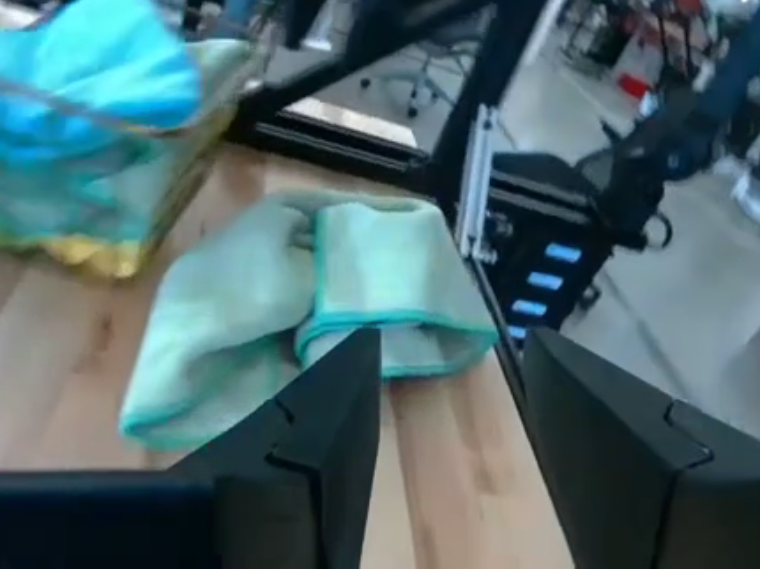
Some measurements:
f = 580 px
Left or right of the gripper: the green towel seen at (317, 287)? left
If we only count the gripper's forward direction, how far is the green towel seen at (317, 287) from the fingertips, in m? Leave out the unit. 0.219
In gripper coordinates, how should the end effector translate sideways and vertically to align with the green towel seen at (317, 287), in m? left by 0.066, down by 0.079
